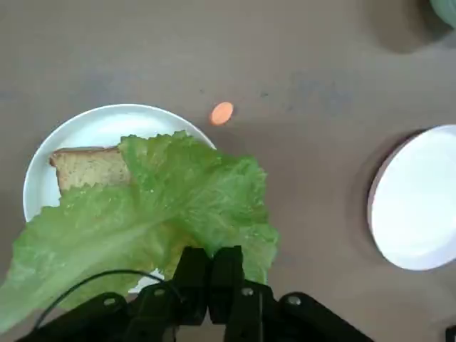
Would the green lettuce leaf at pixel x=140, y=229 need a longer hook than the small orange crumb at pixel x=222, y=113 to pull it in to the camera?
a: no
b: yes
a

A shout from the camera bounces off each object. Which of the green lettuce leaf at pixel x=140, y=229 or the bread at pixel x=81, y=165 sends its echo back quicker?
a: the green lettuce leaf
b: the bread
a

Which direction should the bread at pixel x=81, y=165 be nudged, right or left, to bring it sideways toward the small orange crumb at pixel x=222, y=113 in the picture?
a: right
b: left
a

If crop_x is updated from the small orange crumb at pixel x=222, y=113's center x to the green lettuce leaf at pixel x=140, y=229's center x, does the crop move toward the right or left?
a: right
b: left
b

